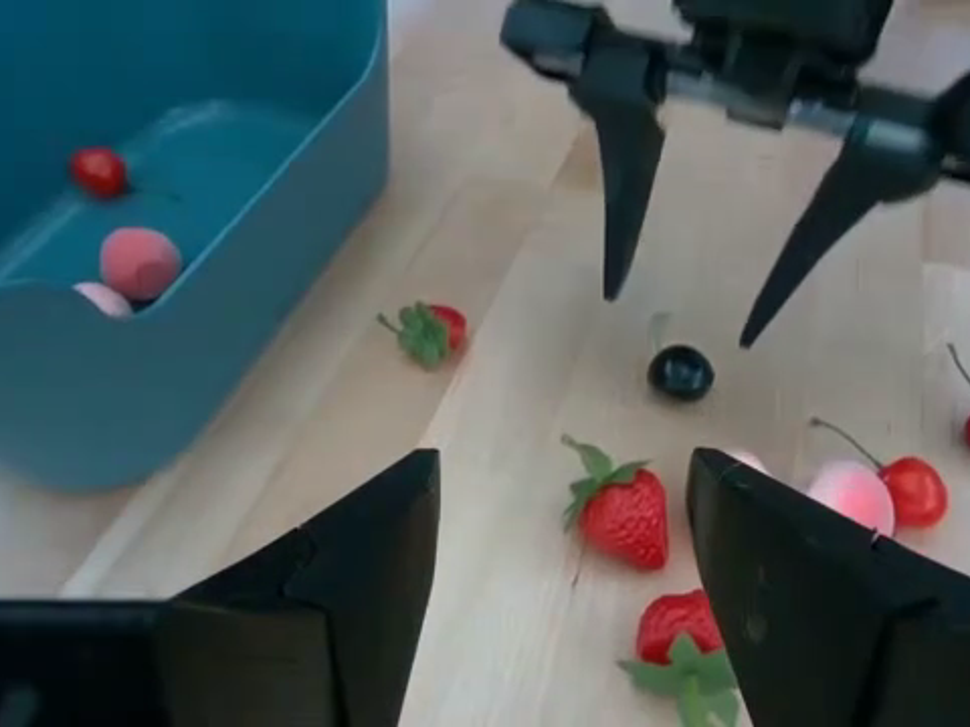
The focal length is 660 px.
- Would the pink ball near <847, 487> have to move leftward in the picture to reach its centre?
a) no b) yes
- b
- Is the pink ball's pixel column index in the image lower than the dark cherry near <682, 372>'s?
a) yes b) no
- b
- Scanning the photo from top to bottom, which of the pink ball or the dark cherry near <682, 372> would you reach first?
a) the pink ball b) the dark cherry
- b
